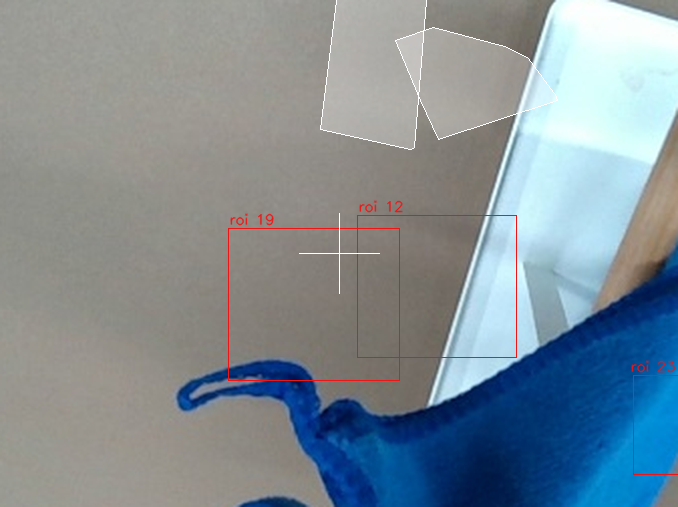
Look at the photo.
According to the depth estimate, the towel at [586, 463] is 7 in from the camera.
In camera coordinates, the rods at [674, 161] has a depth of 9 in.
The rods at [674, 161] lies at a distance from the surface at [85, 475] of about 14 in.
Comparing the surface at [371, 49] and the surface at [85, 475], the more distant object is the surface at [85, 475].
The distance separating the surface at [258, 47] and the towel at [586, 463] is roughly 10 in.
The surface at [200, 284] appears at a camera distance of 16 in.
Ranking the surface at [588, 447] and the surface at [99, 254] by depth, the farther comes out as the surface at [99, 254].
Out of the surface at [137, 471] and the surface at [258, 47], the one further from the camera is the surface at [137, 471].
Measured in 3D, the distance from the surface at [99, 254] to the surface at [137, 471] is 5 in.
